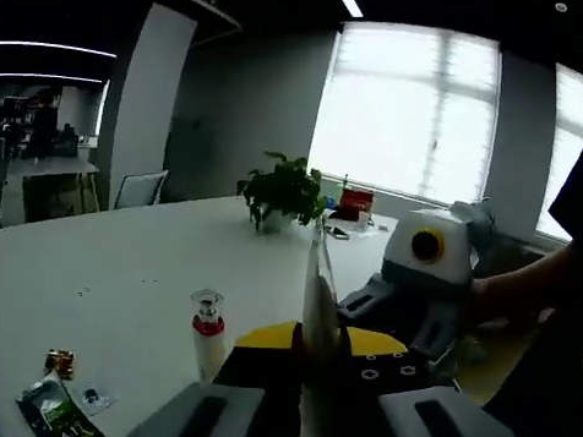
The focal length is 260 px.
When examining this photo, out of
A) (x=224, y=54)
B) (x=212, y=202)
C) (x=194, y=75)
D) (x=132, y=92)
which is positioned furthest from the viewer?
(x=194, y=75)

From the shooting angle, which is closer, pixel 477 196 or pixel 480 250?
pixel 480 250

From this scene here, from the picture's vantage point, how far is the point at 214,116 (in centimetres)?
317.2

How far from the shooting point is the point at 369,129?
93.35 inches

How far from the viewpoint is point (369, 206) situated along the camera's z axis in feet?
5.556

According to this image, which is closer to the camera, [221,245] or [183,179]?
[221,245]

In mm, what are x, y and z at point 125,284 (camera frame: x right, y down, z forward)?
(-421, 166, 538)

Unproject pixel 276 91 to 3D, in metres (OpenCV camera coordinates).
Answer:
(-0.208, -1.461, 2.734)

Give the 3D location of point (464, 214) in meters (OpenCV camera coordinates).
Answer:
(0.139, -0.002, 0.175)

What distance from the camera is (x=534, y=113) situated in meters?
1.451

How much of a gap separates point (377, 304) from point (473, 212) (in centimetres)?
10.9

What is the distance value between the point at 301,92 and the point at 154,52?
70.96 inches

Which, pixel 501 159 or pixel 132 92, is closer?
pixel 501 159

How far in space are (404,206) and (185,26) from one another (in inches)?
128.90

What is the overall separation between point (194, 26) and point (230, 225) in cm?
289.5

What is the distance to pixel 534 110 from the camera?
1446 millimetres

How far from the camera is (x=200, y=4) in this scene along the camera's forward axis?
210.5 cm

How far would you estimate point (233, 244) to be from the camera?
94.0 centimetres

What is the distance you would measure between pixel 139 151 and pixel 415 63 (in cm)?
313.0

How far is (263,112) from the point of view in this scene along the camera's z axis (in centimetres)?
283.3

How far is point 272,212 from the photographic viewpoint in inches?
43.15

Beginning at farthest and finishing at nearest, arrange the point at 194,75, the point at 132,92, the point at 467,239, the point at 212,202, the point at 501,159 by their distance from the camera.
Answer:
the point at 194,75 → the point at 132,92 → the point at 501,159 → the point at 212,202 → the point at 467,239

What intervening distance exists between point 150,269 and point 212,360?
1.399 feet
